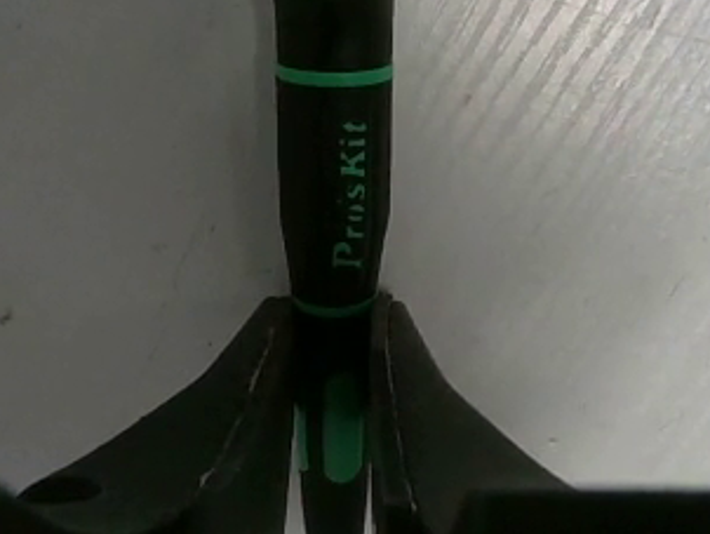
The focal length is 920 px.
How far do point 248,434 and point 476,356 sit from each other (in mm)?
69

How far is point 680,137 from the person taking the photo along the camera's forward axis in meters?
0.14

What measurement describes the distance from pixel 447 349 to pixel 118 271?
55 millimetres

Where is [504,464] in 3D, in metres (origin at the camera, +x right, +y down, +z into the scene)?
(0.013, 0.018, 0.083)

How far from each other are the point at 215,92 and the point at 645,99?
0.213ft

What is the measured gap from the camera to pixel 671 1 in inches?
5.21

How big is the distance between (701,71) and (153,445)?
0.321 ft

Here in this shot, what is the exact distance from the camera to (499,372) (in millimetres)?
154

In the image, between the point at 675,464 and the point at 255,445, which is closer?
the point at 255,445

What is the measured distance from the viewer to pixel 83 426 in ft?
0.52

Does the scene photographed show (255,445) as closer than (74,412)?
Yes

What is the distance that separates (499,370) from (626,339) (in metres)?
0.02

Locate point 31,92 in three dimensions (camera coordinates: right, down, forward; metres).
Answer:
(-0.048, -0.026, 0.138)

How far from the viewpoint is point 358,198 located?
0.13 m

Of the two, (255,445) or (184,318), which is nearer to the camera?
(255,445)

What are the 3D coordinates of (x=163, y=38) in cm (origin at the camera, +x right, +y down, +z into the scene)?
(-2.8, -3.4, 13.5)

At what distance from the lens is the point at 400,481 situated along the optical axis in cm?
7.8

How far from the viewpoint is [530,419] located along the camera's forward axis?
0.517 feet

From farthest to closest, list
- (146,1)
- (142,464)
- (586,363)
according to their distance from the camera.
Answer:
(586,363) > (146,1) > (142,464)

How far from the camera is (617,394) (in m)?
0.16

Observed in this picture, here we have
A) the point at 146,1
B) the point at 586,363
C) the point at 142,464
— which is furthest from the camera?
the point at 586,363

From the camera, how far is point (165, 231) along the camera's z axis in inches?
5.73

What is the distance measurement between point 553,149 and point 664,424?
53 mm
